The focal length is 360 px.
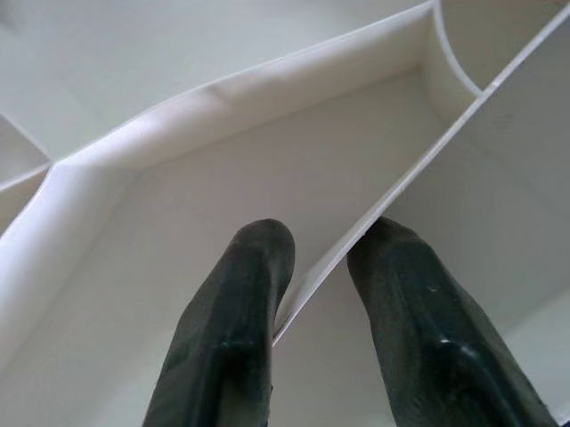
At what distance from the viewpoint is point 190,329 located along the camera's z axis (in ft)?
0.20

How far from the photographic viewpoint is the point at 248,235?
0.08 m

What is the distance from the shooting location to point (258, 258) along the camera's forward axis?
0.240 ft

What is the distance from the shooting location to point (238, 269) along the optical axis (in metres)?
0.07

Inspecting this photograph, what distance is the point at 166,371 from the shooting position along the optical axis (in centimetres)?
6.1

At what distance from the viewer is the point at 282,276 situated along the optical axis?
0.264ft

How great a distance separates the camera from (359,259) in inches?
3.35

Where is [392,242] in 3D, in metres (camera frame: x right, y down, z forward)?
(0.021, 0.006, 0.075)

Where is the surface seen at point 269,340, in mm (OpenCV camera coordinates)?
(-3, 22, 62)

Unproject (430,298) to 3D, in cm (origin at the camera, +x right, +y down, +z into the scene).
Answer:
(2.4, 1.5, 6.1)

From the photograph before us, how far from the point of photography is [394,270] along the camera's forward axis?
0.226ft

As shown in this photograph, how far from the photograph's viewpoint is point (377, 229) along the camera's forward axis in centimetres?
8.3
